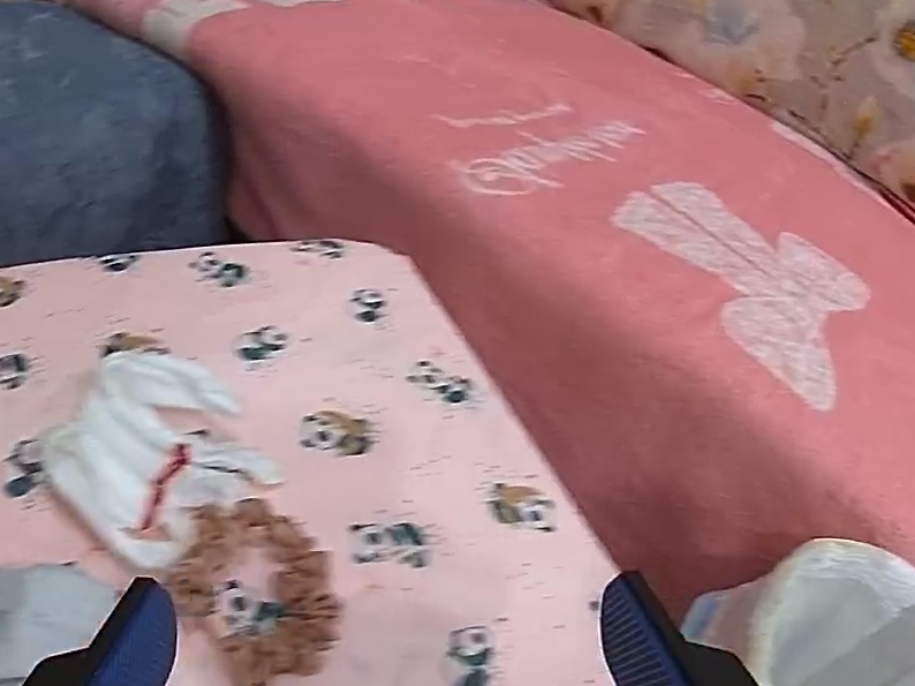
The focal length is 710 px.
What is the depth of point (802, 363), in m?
0.442
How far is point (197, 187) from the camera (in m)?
0.690
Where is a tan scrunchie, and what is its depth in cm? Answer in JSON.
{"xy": [231, 534], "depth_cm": 27.5}
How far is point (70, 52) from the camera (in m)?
0.618
